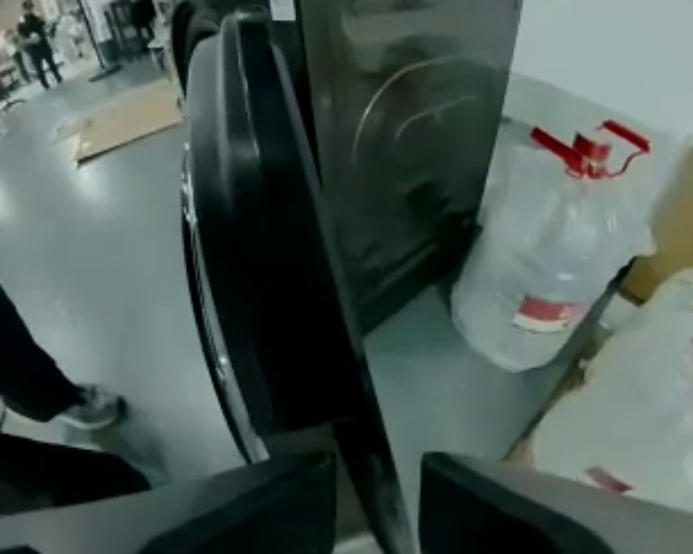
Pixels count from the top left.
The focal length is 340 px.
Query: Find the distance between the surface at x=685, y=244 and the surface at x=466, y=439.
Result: 761 mm
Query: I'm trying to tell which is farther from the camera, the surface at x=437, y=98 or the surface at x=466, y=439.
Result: the surface at x=466, y=439
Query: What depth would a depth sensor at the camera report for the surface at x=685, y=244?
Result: 645 mm
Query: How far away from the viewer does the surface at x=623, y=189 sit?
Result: 433 mm
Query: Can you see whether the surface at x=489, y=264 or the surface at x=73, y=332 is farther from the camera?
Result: the surface at x=73, y=332
